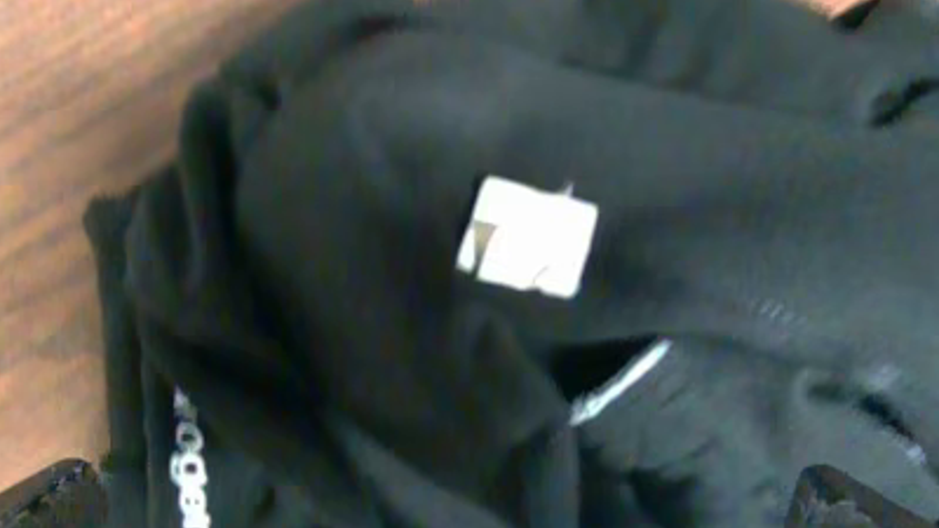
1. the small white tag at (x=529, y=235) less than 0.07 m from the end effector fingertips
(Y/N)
N.
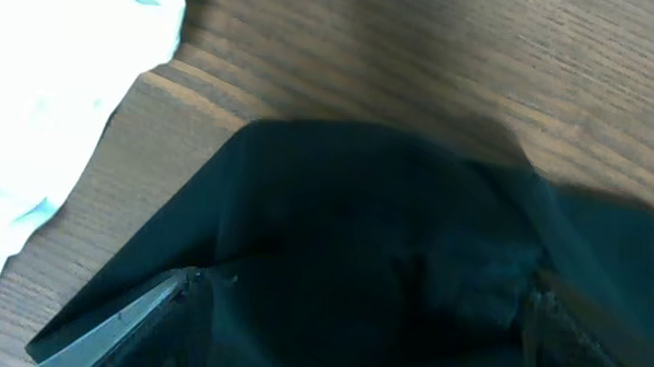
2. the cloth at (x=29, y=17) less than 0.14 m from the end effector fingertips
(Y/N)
N.
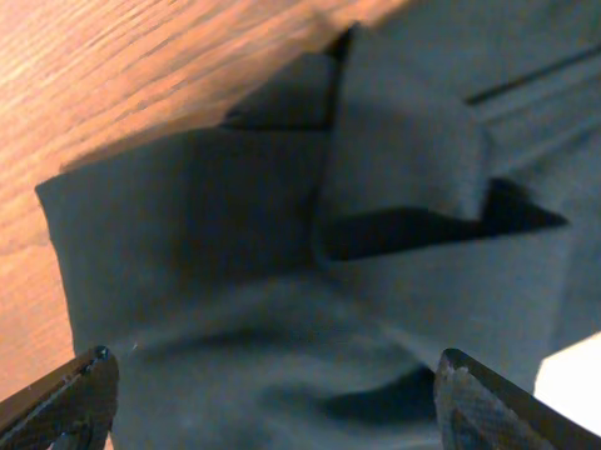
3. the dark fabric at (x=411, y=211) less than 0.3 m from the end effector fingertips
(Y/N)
Y.
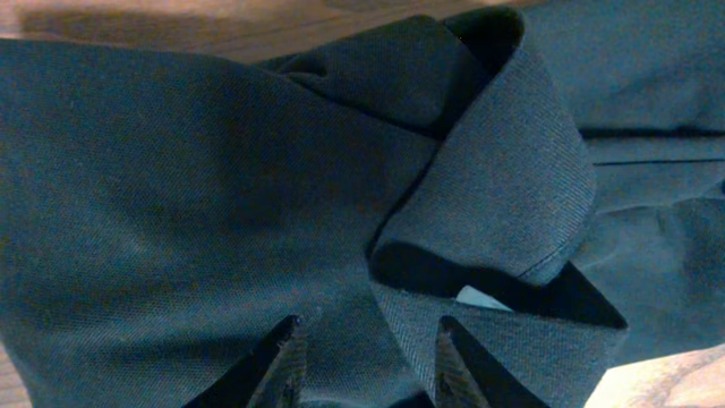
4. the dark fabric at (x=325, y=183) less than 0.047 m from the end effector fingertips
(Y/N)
N.
